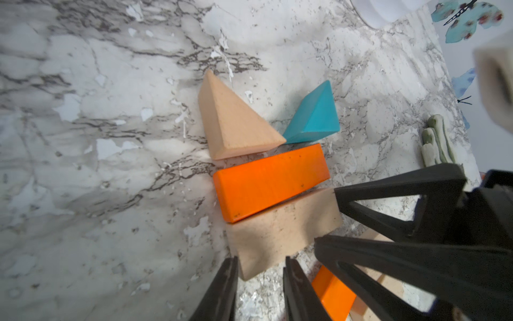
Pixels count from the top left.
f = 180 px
1. Teleop check — nudging the hand 1.2 centimetres forward, would it still be short of the tan triangle at x=239, y=133?
yes
2. Teleop check — nudging the hand 5 centimetres forward, would it still be short of the orange bar at x=257, y=184?
no
3. Teleop check — nudging the hand 13 centimetres forward, would it still be short of the teal triangle at x=314, y=123?
no
4. If the gripper were to line up with the teal triangle at x=314, y=123, would it shift left or right?
right
5. What's the lateral misalignment of the tan triangle at x=239, y=133 relative to the jaws? Report lengths in centimetres. A rough figure will do.
1 left
6. With a tolerance of 1 centimetre, is the gripper pointed at the orange bar at x=257, y=184?
no
